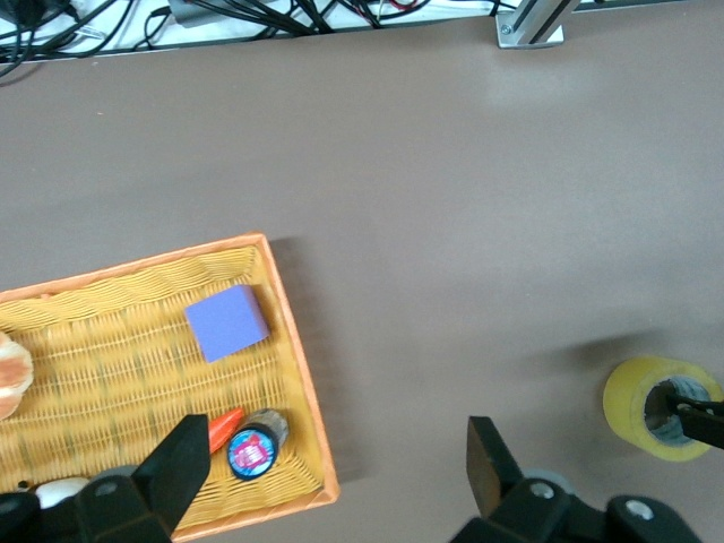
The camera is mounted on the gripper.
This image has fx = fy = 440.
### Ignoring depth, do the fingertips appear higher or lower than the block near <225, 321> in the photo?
In the photo, the fingertips appear lower than the block near <225, 321>.

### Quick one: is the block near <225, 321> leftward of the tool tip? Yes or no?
Yes.

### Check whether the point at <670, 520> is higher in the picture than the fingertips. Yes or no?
No.

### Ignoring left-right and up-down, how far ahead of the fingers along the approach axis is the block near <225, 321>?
Something like 27.0 cm.

